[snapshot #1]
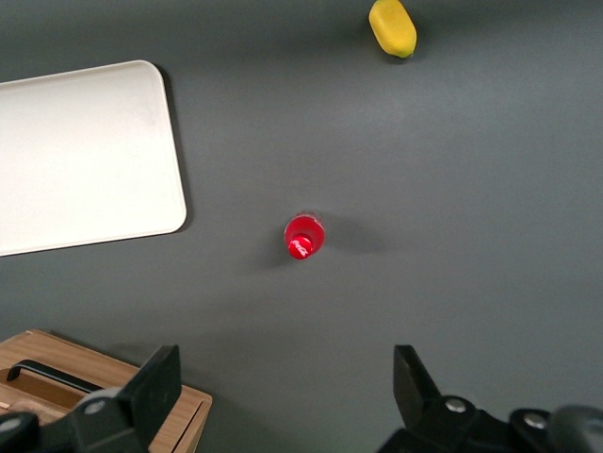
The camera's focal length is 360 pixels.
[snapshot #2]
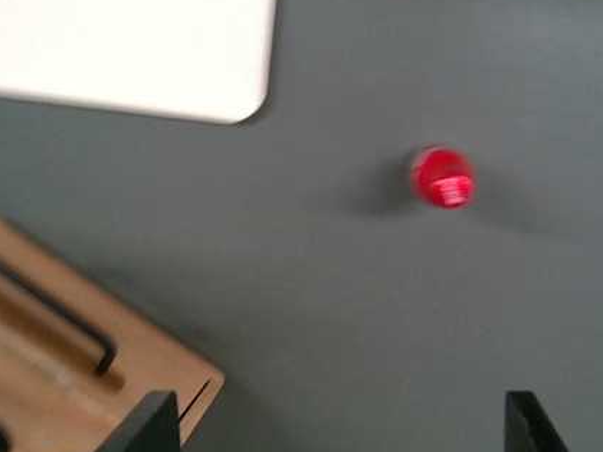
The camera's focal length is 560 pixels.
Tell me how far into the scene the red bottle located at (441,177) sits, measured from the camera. About 458 millimeters.
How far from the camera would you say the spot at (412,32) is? Roughly 557 millimeters.
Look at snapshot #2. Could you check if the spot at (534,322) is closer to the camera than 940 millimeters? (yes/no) Yes
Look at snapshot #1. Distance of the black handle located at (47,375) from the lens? 520 millimeters.
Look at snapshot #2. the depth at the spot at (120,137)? 625 millimeters, roughly.
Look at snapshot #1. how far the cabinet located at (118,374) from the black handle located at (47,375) Approximately 105 millimeters.
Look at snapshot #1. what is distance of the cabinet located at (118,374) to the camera About 599 millimeters.
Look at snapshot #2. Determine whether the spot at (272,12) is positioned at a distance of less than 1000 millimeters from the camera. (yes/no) Yes
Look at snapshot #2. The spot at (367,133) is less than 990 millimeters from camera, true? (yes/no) Yes
